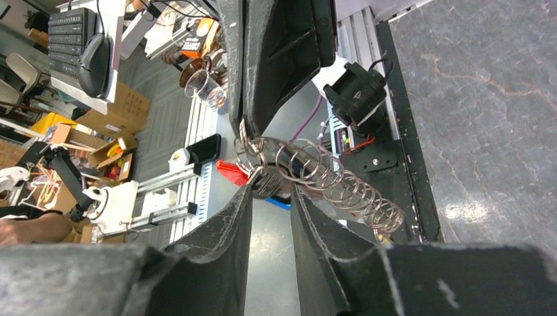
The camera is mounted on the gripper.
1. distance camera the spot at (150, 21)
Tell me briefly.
The depth of the spot at (150, 21) is 62 cm.
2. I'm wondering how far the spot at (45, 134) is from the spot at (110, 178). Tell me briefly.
Measured point to point, the spot at (110, 178) and the spot at (45, 134) are 111 cm apart.
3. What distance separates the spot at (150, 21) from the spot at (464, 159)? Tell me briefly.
From the spot at (150, 21) to the spot at (464, 159) it is 66 cm.
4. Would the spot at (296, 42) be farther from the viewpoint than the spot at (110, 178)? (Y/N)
N
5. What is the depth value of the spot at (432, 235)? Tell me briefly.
The camera is separated from the spot at (432, 235) by 45 cm.
